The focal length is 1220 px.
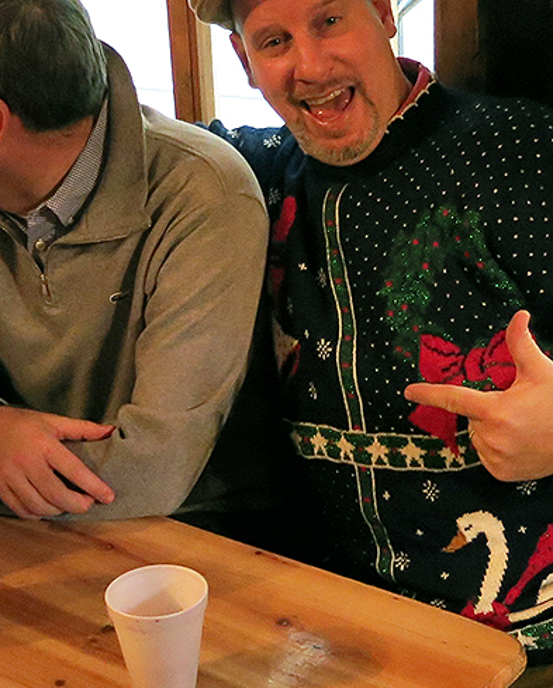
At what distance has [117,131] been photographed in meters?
1.76

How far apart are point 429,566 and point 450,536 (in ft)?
0.18

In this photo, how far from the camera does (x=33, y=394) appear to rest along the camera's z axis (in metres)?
1.90

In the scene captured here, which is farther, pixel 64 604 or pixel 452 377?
pixel 452 377

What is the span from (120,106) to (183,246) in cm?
25

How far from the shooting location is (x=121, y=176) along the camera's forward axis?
5.69 feet

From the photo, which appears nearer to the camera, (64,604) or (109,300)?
(64,604)

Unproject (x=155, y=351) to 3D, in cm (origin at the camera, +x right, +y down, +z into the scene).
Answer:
(-16, 1, 164)

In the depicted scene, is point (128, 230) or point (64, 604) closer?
point (64, 604)

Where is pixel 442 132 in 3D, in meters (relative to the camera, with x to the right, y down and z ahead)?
(0.23, -0.29, 1.70)

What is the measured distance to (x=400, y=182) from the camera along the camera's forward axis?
1694 millimetres

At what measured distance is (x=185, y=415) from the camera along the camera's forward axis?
161 centimetres

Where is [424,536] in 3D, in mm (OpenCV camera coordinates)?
(205, 267, 1674)

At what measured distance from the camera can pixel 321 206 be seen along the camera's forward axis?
175 centimetres

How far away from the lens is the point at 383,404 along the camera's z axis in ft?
5.50

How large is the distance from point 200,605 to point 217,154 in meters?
0.80

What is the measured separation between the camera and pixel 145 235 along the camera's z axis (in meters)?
1.73

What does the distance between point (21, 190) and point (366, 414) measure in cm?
58

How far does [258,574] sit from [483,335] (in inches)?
18.3

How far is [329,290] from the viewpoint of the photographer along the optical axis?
5.68 ft

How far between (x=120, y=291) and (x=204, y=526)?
1.24ft
